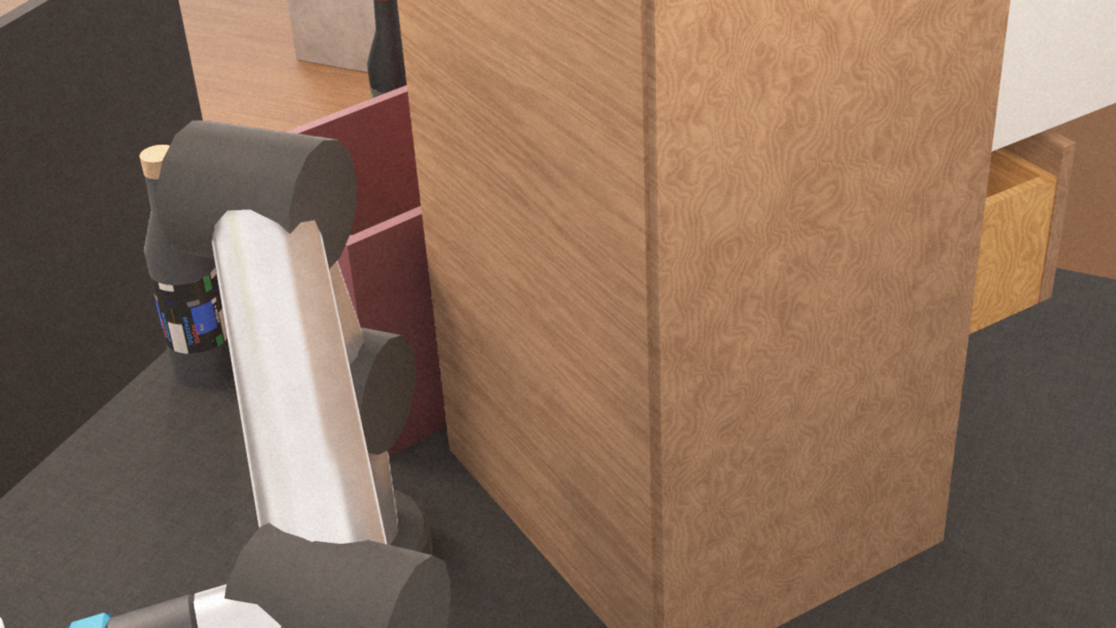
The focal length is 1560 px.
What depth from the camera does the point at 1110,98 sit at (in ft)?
3.67

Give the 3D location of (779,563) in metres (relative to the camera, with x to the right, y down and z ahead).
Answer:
(0.160, 0.181, 1.127)

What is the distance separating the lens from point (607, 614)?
3.820 ft

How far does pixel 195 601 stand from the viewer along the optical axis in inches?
32.57

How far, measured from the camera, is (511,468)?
1237 millimetres

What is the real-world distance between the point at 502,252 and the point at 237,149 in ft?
0.72

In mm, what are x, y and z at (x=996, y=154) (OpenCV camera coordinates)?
(327, -119, 1164)

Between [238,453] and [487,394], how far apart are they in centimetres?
26.8

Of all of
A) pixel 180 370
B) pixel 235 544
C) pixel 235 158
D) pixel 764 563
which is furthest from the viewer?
pixel 180 370

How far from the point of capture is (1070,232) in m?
1.85

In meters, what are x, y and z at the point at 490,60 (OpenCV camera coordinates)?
(-0.044, -0.165, 1.014)

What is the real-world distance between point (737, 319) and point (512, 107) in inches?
7.90

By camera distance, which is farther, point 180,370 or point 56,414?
point 56,414

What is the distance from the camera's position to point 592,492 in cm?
111.0

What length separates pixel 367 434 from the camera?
1.10 m

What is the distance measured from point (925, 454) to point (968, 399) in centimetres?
23.4

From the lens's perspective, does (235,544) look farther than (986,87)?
Yes

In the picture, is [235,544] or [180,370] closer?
[235,544]

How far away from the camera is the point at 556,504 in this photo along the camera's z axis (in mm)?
1179

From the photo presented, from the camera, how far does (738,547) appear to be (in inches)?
42.99

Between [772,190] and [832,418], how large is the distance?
0.21m

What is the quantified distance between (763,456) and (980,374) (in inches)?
16.70

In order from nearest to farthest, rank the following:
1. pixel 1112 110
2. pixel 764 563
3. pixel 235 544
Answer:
pixel 764 563, pixel 235 544, pixel 1112 110
